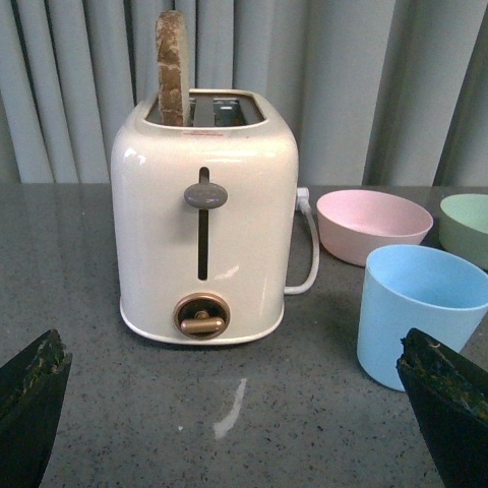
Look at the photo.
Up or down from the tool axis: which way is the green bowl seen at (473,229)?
You'd move down.
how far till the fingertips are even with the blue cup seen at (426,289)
Something like 0.166 m.
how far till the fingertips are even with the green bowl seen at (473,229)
Something like 0.279 m.
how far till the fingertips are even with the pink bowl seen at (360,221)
Something like 0.362 m.
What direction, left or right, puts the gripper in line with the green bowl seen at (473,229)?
Going by the photo, right.
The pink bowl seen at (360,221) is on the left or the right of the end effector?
Right, that's it.
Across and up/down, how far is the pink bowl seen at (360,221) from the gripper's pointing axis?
Move the gripper 0.198 m right and 0.145 m down.
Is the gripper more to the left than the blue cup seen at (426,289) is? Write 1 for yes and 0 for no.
1
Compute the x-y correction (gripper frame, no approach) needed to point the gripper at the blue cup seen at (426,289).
Aligning the claw with the blue cup seen at (426,289) in gripper coordinates takes 0.166 m right and 0.105 m down.
